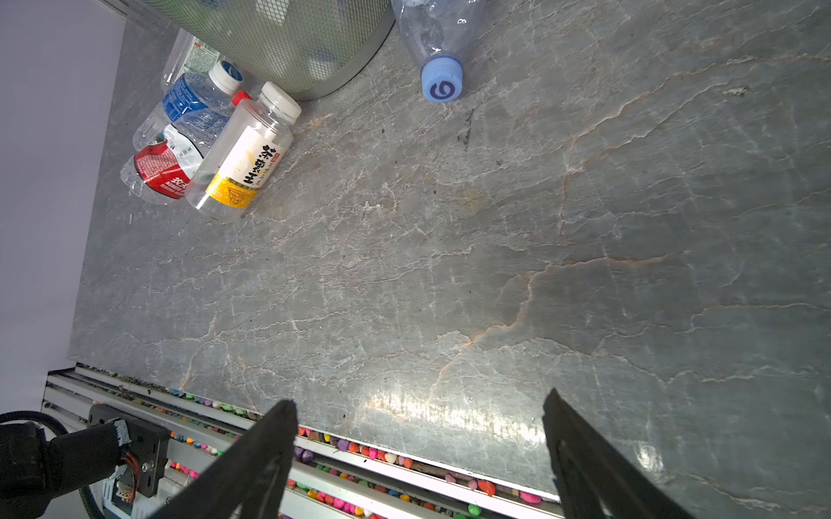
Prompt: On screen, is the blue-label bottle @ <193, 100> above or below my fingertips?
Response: above

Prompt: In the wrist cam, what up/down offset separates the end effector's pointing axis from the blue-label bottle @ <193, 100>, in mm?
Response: up 80

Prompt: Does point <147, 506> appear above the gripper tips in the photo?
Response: no

